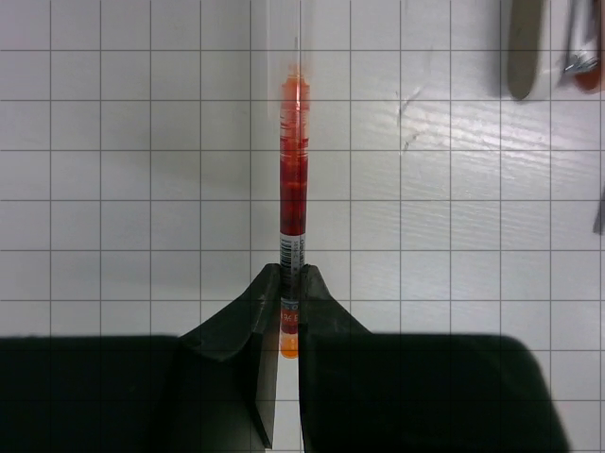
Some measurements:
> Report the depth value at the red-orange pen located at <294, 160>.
5.0 inches
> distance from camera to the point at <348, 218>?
7.1 inches
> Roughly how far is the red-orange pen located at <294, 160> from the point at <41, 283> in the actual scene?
6.8 inches
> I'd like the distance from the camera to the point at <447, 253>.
7.3 inches
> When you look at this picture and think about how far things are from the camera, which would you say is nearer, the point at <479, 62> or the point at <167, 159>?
the point at <479, 62>
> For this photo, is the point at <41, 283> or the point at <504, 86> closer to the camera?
the point at <504, 86>
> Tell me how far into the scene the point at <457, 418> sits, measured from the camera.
1.2 inches
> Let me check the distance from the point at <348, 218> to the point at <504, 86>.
3.4 inches
